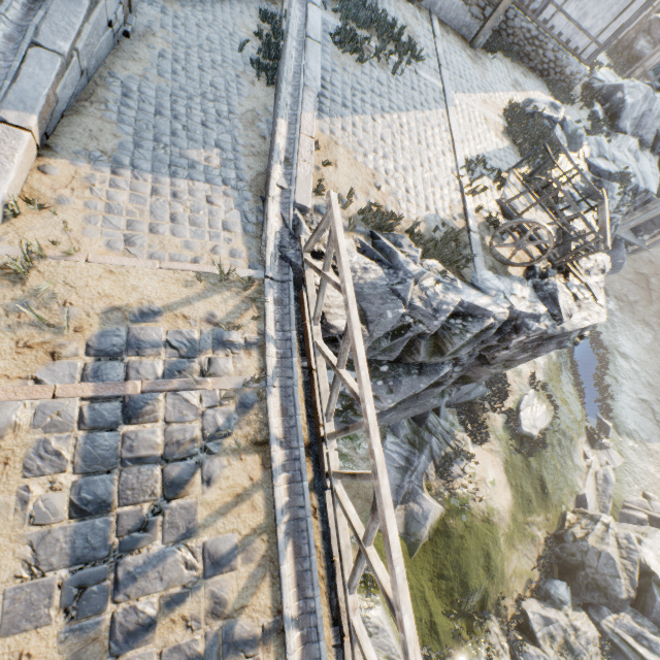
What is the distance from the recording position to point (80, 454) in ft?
10.3

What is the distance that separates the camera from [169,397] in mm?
3615

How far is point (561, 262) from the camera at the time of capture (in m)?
7.02

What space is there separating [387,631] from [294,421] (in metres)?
10.1

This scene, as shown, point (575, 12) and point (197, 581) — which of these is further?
point (575, 12)

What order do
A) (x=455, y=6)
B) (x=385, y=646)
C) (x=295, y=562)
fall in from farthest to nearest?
(x=455, y=6)
(x=385, y=646)
(x=295, y=562)

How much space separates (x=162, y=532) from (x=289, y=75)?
7794mm

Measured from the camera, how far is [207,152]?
5609mm

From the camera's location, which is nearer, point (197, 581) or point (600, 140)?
point (197, 581)

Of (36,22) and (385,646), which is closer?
(36,22)

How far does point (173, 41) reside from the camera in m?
6.98

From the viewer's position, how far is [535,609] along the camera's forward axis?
44.7 ft

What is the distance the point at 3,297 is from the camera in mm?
3297

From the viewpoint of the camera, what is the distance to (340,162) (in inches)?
250

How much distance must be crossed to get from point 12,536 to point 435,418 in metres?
13.3

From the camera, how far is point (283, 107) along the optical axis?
6.07 metres

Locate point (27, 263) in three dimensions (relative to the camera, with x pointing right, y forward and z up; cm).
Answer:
(-314, 342, 69)

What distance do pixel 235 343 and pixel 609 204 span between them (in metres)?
14.4

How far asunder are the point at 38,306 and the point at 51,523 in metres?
2.07

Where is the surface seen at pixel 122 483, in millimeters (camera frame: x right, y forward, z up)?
(-2007, 3188, -1479)

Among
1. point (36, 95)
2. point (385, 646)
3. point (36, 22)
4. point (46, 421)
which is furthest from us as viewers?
point (385, 646)

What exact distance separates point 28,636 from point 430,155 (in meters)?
9.64

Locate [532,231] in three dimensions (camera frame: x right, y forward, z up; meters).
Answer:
(4.14, 6.75, 2.01)
